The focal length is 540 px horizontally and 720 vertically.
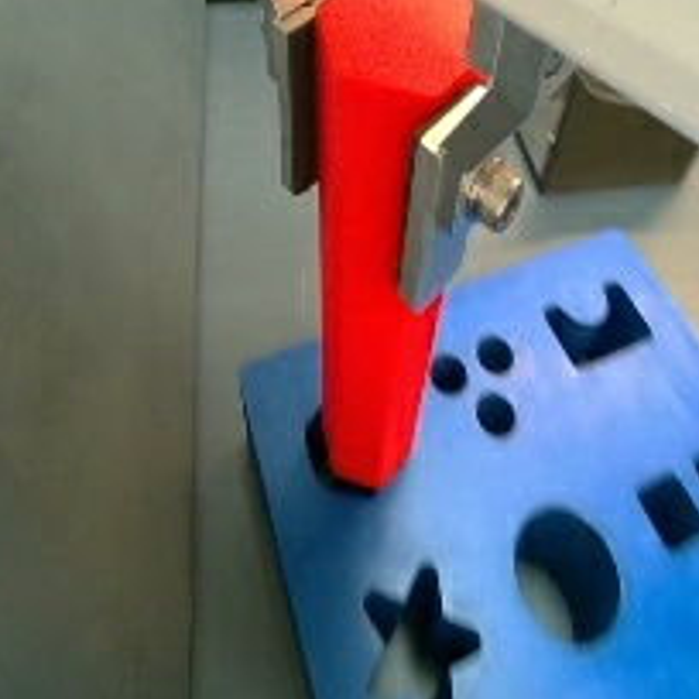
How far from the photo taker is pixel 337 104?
0.120 m

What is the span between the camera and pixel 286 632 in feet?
0.832

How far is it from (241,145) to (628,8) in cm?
37.5

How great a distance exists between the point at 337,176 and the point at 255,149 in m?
0.295

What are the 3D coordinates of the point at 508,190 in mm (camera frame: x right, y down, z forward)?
(32, -24, 108)

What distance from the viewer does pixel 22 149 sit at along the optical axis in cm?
25.6

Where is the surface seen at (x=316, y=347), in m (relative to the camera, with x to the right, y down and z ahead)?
(-0.016, -0.001, 0.265)

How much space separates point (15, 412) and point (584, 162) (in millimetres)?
370

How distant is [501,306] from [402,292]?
0.512 feet

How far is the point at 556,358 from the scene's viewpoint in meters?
0.271

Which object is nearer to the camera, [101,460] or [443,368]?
[101,460]

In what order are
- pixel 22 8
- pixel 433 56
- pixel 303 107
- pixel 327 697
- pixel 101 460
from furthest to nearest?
1. pixel 22 8
2. pixel 101 460
3. pixel 327 697
4. pixel 303 107
5. pixel 433 56

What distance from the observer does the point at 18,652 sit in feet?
0.598

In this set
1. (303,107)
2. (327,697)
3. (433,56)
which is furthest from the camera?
(327,697)

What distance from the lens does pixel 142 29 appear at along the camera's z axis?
382mm

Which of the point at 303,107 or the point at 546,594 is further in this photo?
the point at 546,594

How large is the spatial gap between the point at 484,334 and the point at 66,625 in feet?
0.683

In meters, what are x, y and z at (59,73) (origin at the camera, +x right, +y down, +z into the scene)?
(-0.166, -0.118, 0.295)

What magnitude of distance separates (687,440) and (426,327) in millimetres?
159

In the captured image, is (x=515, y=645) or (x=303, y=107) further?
(x=515, y=645)

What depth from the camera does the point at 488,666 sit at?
20.5 cm

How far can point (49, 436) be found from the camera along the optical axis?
21.8 centimetres

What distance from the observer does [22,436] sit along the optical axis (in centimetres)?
20.8
